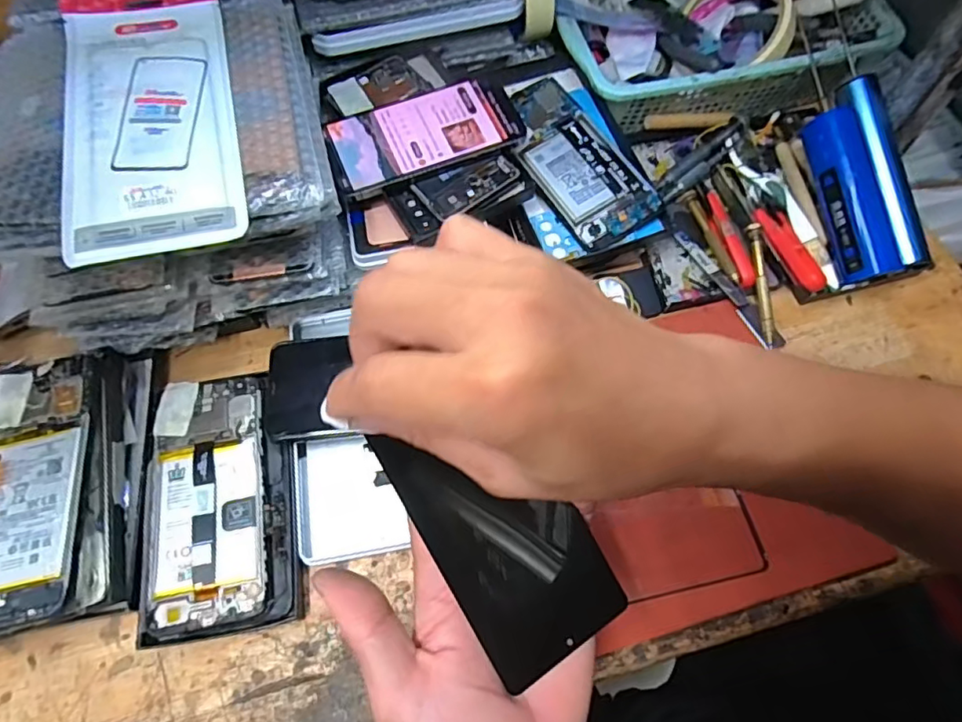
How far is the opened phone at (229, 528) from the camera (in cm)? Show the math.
Edges: (196, 383), (222, 634)
Real size across the line of sight ≈ 16.8 cm
Apparent size = sqrt((222 - 196)^2 + (634 - 383)^2) = 252 px
Focal length ≈ 560 px
Distance = focal length * real size / apparent size = 560 * 16.8 / 252 = 37.3 cm
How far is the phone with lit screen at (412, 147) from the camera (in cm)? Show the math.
Edges: (338, 162), (510, 104)
Real size across the line of sight ≈ 13.5 cm
Apparent size = sqrt((510 - 338)^2 + (162 - 104)^2) = 182 px
Distance = focal length * real size / apparent size = 560 * 13.5 / 182 = 41.5 cm
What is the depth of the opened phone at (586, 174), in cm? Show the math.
Edges: (520, 89), (630, 232)
Real size across the line of sight ≈ 14.3 cm
Apparent size = sqrt((630 - 520)^2 + (232 - 89)^2) = 180 px
Distance = focal length * real size / apparent size = 560 * 14.3 / 180 = 44.5 cm
